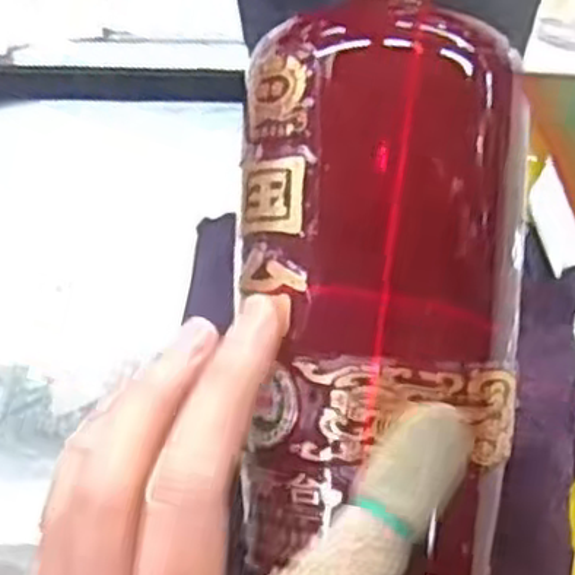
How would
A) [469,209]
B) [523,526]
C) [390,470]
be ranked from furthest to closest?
[523,526] → [469,209] → [390,470]

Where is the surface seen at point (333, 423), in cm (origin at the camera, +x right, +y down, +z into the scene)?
(1.2, 3.6, 24.9)

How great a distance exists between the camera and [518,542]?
29.6cm

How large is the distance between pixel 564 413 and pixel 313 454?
0.107m

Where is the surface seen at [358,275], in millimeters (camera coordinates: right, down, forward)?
(19, -3, 251)

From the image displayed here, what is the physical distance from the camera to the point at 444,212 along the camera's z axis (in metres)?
0.265

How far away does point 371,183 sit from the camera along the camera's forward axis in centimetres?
25.0

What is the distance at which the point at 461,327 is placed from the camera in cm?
26.8

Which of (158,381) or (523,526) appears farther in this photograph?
(523,526)

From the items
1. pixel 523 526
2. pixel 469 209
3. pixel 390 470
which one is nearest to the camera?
pixel 390 470

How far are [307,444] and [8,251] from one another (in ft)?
1.249

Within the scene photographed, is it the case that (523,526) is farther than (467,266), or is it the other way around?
(523,526)

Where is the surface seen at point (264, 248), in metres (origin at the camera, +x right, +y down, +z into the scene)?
(-0.006, -0.010, 0.263)

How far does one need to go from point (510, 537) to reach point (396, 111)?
5.52 inches

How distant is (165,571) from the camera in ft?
0.757

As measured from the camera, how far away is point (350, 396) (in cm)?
24.8

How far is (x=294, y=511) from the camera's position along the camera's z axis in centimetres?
25.6

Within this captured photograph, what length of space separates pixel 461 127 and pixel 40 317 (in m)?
0.396

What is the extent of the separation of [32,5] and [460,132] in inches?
8.66

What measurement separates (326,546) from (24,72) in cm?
25.5

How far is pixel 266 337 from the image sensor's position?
250 millimetres

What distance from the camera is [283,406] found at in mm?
255

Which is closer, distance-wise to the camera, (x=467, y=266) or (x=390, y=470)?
(x=390, y=470)
